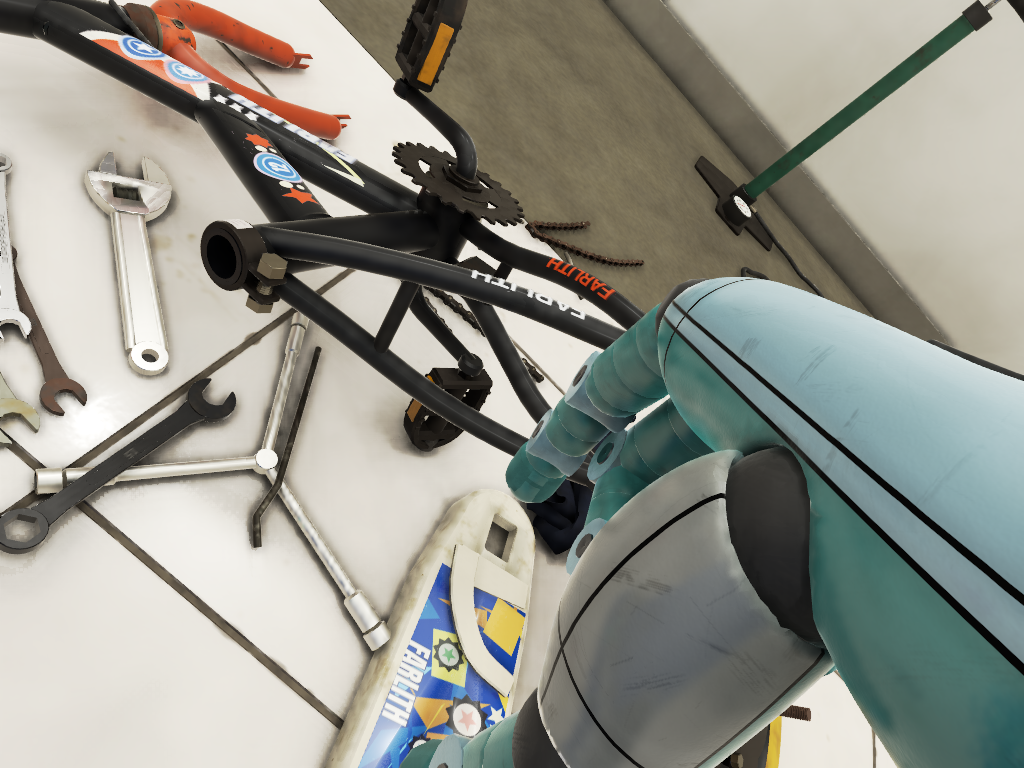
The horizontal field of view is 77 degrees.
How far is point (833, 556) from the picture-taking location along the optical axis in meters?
0.072

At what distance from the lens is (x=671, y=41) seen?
4.749ft

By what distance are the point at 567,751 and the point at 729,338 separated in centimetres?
7.1

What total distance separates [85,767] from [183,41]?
50.7 centimetres

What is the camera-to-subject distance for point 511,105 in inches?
37.48

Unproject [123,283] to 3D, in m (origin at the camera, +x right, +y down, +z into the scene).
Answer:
(-0.274, -0.071, 0.453)

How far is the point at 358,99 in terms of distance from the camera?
73.2 centimetres

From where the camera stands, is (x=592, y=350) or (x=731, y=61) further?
(x=731, y=61)

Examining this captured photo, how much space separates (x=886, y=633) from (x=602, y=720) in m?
0.045

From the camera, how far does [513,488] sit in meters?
0.224

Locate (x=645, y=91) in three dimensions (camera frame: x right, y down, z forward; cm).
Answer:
(28.0, -61.3, 134.8)

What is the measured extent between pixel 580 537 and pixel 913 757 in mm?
118

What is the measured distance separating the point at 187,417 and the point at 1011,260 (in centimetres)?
168.4

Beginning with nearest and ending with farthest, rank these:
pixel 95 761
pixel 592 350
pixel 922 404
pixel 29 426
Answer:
pixel 922 404, pixel 95 761, pixel 29 426, pixel 592 350

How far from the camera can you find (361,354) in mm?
389

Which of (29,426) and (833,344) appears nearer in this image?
(833,344)

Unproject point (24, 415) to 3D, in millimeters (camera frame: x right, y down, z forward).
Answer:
(-289, 19, 381)

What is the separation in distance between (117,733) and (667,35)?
61.82 inches

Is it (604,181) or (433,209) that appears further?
(604,181)

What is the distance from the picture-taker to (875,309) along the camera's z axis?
1591 millimetres

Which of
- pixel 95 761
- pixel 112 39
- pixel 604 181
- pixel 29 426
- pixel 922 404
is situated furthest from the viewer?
pixel 604 181

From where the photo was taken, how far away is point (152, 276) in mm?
469

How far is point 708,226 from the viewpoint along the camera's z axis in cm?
120.8
